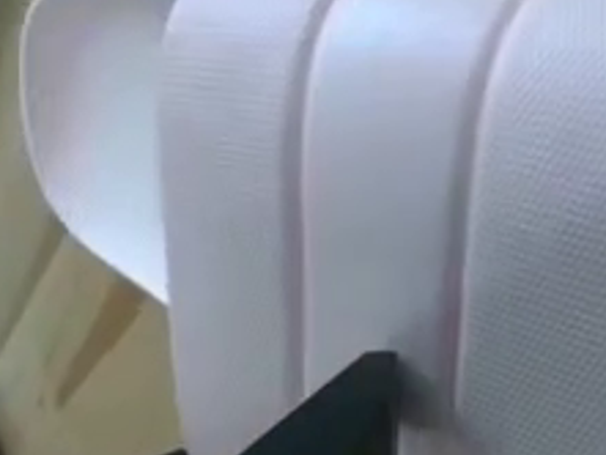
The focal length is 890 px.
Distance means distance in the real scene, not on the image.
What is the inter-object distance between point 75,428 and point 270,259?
0.893ft

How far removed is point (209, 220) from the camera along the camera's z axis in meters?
0.122

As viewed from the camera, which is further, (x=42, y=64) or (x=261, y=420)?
(x=42, y=64)

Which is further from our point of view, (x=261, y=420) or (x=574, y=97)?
(x=261, y=420)

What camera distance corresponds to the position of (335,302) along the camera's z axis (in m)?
0.112

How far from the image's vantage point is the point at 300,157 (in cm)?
11.0

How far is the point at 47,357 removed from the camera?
37.6cm

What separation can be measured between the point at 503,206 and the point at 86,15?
0.157m

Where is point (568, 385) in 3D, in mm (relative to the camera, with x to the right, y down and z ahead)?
(29, 17, 93)

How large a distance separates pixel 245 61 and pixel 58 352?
275 mm

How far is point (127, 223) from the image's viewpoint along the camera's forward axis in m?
0.228

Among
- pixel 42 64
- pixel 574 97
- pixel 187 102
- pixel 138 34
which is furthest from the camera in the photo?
pixel 42 64

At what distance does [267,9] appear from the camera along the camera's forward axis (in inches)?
4.39

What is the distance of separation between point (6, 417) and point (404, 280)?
370 mm

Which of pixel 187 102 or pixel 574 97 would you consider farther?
pixel 187 102

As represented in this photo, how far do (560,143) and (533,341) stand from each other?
2.2 centimetres

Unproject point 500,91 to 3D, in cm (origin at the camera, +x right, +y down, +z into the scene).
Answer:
(2.1, -1.4, 9.3)

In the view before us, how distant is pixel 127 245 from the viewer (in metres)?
0.229

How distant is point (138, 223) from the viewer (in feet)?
0.739

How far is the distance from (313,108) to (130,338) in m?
0.215

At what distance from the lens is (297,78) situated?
10.8 cm

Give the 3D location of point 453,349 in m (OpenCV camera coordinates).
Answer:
(0.018, 0.014, 0.102)

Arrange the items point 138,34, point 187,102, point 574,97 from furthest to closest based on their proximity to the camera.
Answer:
point 138,34 → point 187,102 → point 574,97
